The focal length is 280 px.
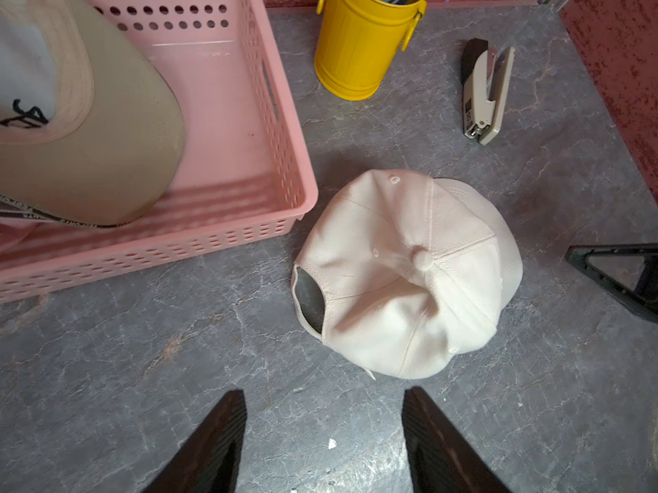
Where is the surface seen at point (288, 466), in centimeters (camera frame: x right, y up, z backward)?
(-3.6, -18.5, -24.9)

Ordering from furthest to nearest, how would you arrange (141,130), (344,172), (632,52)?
1. (632,52)
2. (344,172)
3. (141,130)

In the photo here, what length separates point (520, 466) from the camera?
0.301 m

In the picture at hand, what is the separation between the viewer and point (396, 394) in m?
0.287

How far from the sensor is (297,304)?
0.914 ft

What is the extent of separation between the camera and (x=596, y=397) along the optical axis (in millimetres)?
343

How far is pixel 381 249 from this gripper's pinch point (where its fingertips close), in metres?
0.160

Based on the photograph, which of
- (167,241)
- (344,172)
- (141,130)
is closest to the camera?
(167,241)

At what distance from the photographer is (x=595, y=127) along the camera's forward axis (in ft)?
1.514

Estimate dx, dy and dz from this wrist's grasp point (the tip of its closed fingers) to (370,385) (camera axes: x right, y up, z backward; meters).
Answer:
(0.043, -0.082, -0.187)

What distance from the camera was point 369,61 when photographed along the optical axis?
0.305 m

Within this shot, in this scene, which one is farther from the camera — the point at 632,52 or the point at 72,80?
the point at 632,52

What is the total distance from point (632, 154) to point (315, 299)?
0.629 meters

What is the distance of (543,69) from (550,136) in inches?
4.80

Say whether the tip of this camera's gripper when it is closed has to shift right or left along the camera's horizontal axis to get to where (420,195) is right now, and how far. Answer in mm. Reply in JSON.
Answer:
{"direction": "right", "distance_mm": 78}

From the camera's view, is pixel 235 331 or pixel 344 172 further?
pixel 344 172

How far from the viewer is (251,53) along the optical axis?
0.951ft

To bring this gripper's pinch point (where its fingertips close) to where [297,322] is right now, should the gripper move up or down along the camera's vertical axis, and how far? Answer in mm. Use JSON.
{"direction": "down", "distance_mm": 21}

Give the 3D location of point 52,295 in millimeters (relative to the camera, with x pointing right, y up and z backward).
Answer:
(-240, -40, -235)

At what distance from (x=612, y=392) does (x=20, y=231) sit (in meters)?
0.640

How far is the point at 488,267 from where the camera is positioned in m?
0.228

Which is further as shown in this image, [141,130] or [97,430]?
[141,130]

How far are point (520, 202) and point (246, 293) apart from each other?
0.378 meters

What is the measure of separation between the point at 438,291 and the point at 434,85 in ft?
1.036

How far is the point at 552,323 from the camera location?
0.353 m

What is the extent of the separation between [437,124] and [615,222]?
0.308 metres

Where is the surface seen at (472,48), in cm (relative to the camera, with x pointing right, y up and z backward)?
(20.9, 27.0, -40.6)
